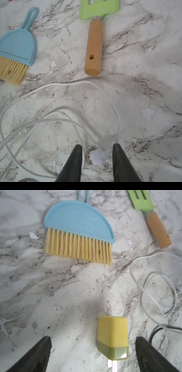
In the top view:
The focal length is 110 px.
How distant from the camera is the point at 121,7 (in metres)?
0.180

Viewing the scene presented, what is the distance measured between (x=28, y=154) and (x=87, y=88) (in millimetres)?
127

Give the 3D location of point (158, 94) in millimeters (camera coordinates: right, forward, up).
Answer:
(84, 135, -4)

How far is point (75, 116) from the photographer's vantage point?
0.530ft

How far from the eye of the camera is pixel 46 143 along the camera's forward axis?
6.55 inches

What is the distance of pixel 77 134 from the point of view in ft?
0.507

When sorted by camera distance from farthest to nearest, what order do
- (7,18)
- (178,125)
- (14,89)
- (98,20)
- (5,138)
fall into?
(7,18) > (14,89) > (5,138) > (98,20) > (178,125)

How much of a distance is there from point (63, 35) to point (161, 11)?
0.538 ft

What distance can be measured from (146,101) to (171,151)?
0.182 ft

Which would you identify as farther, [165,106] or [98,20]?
[98,20]

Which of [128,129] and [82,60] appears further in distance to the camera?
[82,60]

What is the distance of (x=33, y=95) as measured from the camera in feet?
0.637

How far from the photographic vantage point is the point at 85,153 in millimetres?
146

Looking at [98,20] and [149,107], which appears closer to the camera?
[149,107]

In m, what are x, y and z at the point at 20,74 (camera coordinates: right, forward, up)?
(-0.129, 0.206, 0.028)

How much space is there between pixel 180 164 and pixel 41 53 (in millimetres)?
252

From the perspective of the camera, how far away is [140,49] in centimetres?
15.4

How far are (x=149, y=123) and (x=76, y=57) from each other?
14.1 cm

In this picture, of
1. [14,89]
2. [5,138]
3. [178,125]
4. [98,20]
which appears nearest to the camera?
[178,125]

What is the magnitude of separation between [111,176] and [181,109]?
10.8 centimetres

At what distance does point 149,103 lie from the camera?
0.135 meters

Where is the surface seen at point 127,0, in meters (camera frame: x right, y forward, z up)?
(0.061, 0.180, 0.140)

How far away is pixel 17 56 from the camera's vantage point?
21.9cm
